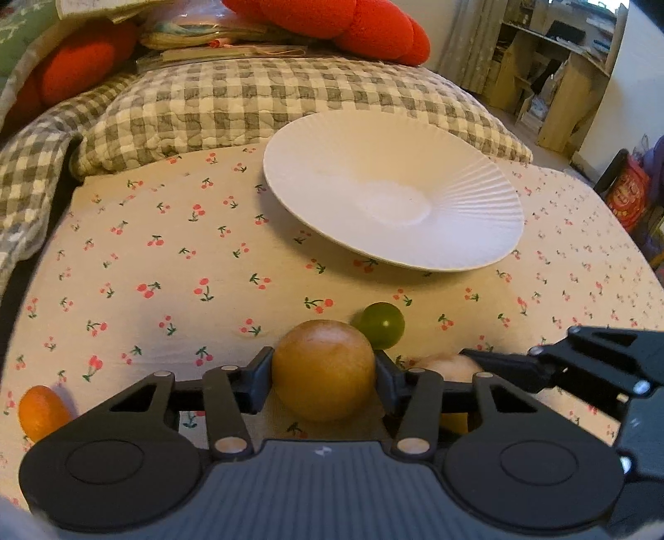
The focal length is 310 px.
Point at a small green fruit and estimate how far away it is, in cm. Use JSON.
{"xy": [382, 324], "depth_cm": 16.6}
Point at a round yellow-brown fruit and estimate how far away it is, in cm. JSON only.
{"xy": [324, 369], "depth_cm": 12.2}
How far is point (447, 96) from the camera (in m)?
0.329
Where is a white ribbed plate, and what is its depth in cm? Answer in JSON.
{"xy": [332, 175], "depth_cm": 24.9}
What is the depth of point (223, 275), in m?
0.201
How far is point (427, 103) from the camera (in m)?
0.318
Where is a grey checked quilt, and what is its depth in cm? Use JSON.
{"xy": [248, 108], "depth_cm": 27.4}
